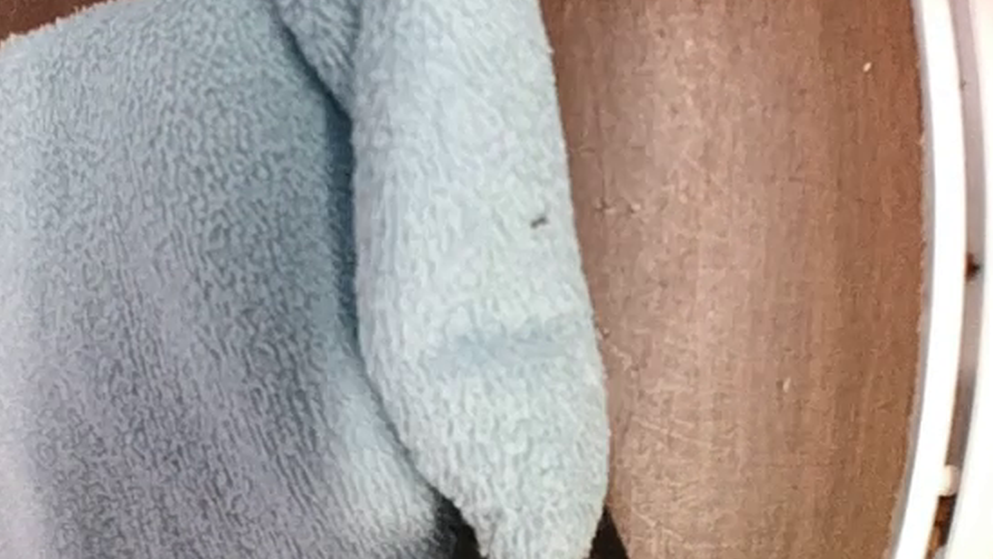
finger alignment to the towel located at (264, 312): 0.041 m to the left, 0.038 m up
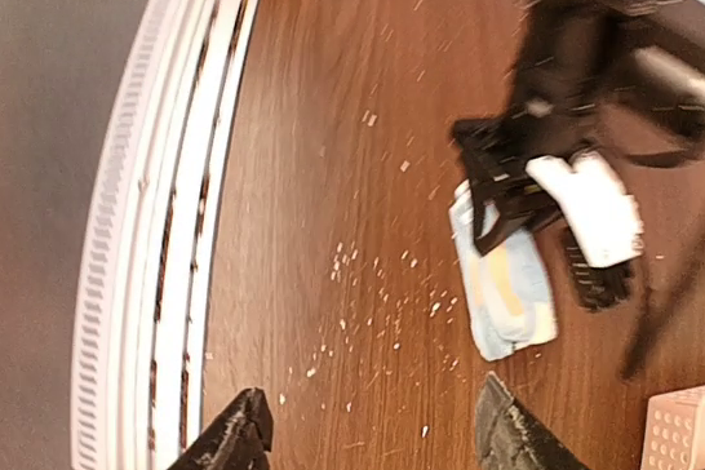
finger alignment to the pink basket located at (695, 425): 0.252 m to the right, 0.184 m down
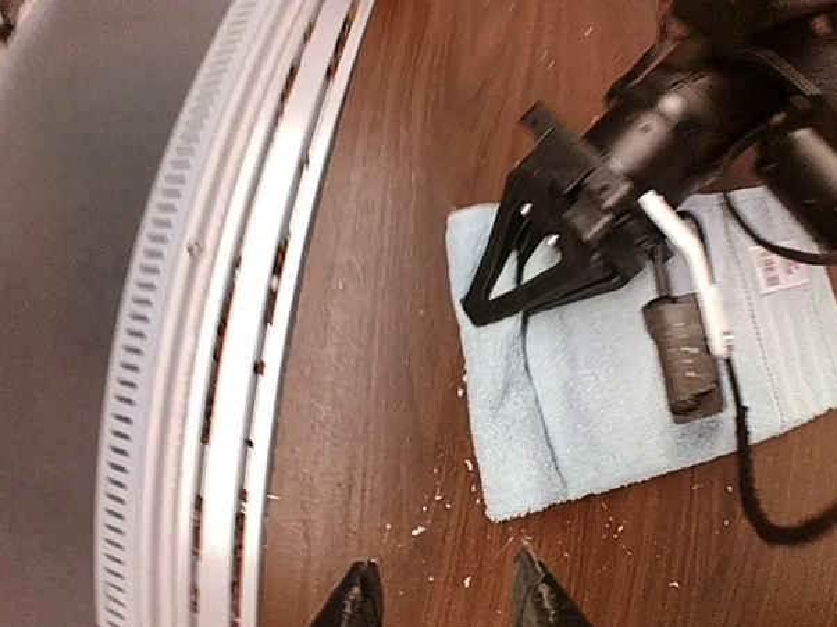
finger alignment to the barcode tag: 0.223 m to the right, 0.018 m up
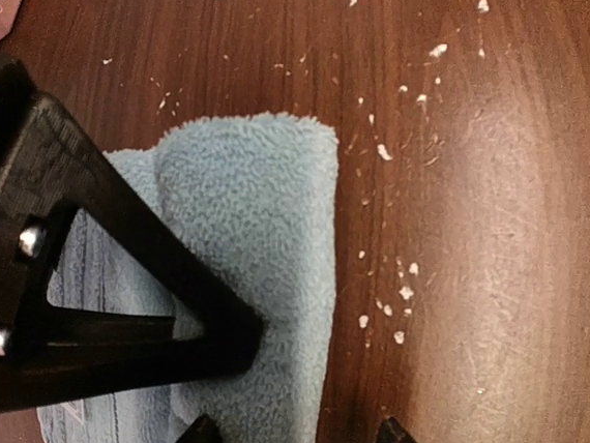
finger alignment to the towel located at (240, 187): 0.017 m to the left, 0.063 m up
